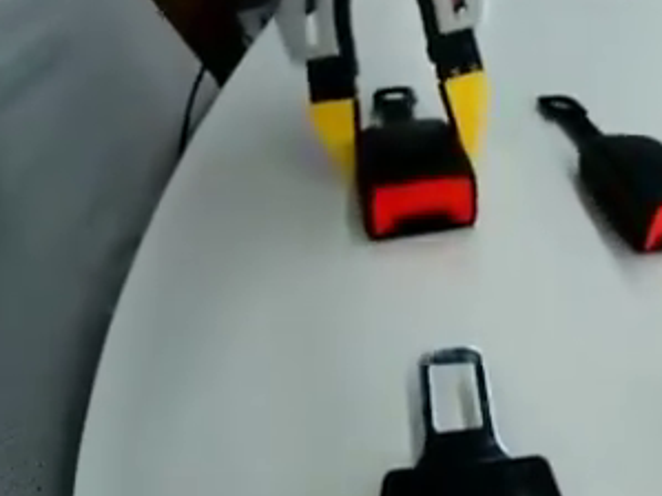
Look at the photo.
[INFO] the spot at (521, 118) distance from viewpoint: 28.0 centimeters
[INFO] the spot at (213, 127) z distance from camera: 35.4 centimeters
[INFO] camera proximity the spot at (105, 173) vs the spot at (474, 14): The spot at (474, 14)
[INFO] the spot at (545, 428) depth value: 13.1 centimeters
[INFO] camera range to the spot at (448, 215): 19.9 centimeters
[INFO] depth of the spot at (153, 457): 15.8 centimeters
